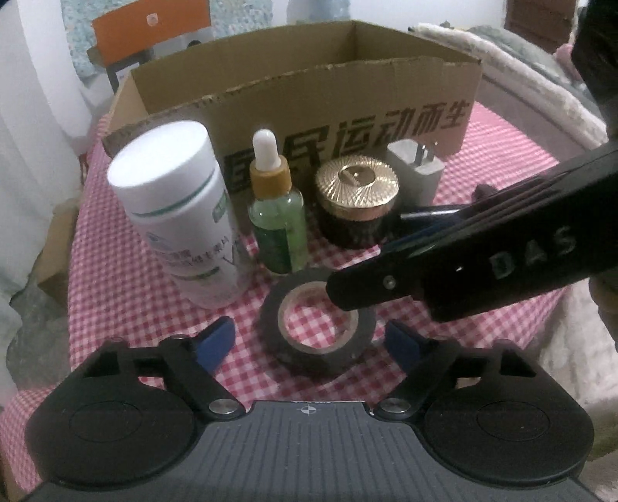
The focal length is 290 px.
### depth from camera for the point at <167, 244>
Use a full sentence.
The point at <167, 244> is at a depth of 12 centimeters.

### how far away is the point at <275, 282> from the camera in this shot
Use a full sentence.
The range from the camera to the point at <275, 282> is 18 centimeters.

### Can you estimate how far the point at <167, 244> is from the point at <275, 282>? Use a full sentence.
From the point at <275, 282> to the point at <167, 244> it is 8 centimeters.

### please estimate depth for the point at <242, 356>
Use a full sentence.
The point at <242, 356> appears at a camera distance of 15 centimeters.

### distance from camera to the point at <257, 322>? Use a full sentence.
The camera is separated from the point at <257, 322> by 17 centimeters.

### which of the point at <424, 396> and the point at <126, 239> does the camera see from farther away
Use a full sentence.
Of the point at <424, 396> and the point at <126, 239>, the more distant from the viewpoint is the point at <126, 239>.

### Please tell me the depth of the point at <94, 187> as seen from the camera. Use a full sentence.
The distance between the lens and the point at <94, 187> is 26 centimeters.

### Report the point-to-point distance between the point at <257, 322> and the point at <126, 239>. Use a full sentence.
A straight line from the point at <257, 322> to the point at <126, 239> would be 14 centimeters long.

